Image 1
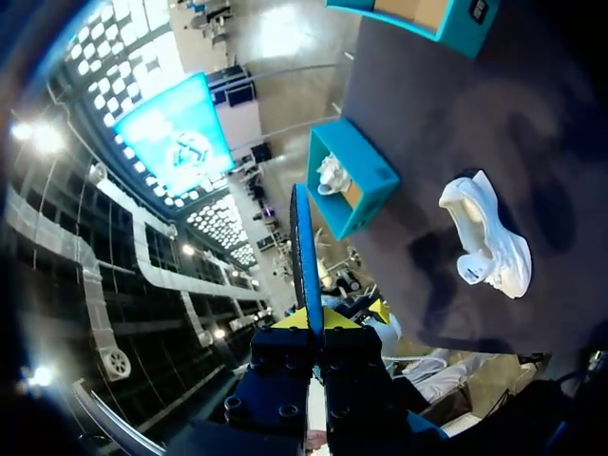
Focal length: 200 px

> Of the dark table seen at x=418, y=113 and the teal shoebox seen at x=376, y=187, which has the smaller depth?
The dark table.
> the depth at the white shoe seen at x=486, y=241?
0.242 meters.
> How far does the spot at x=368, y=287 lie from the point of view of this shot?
3.256 meters.
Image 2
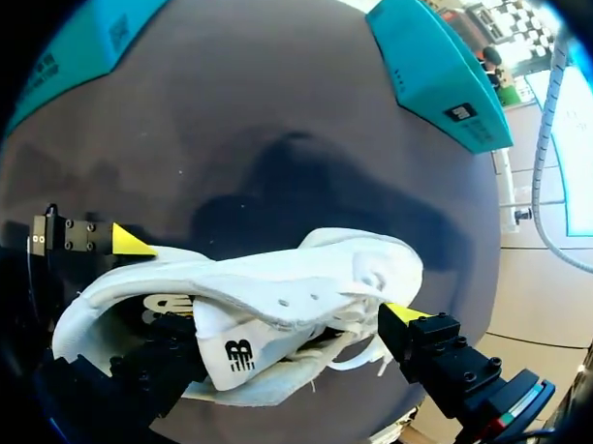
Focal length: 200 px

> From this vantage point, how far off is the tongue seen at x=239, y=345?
0.070 meters.
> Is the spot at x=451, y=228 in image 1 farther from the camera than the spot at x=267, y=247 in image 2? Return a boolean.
True
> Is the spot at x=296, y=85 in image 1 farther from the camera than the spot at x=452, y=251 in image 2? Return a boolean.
True
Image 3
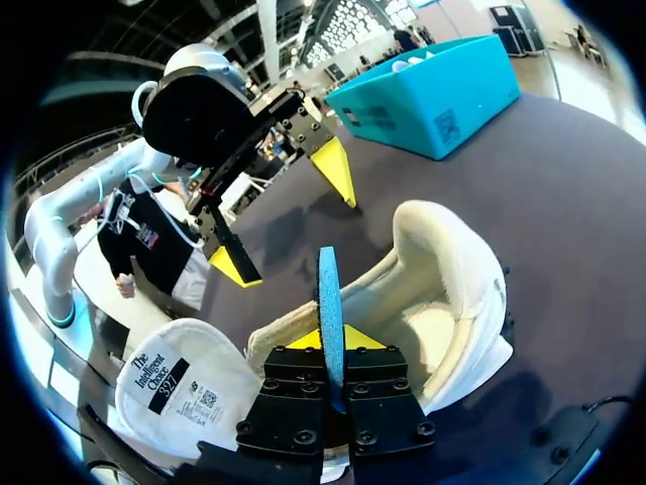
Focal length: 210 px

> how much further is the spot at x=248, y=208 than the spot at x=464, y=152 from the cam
0.536 meters.
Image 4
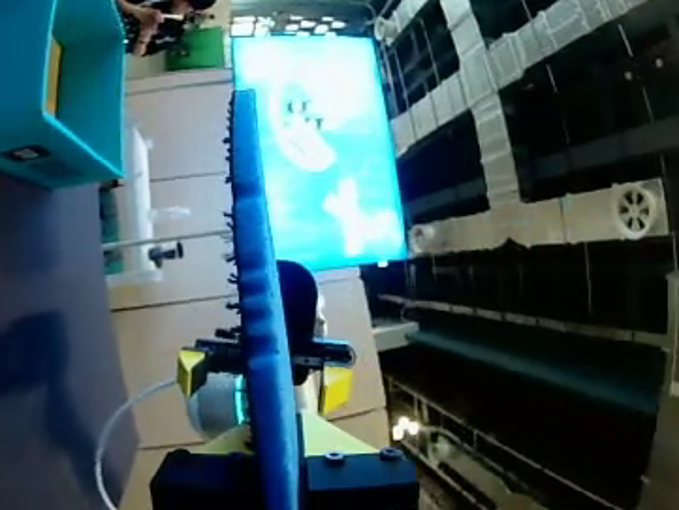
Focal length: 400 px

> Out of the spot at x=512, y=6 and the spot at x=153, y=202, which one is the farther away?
The spot at x=512, y=6.
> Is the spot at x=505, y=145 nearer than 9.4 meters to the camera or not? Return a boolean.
True
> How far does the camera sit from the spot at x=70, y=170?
0.470 meters.
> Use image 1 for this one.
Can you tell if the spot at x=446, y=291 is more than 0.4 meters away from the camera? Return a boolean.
True
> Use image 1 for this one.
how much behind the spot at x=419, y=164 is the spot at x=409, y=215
0.124 meters.
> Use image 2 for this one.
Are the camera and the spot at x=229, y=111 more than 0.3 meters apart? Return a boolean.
False
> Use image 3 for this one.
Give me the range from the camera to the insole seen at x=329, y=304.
0.086 meters.
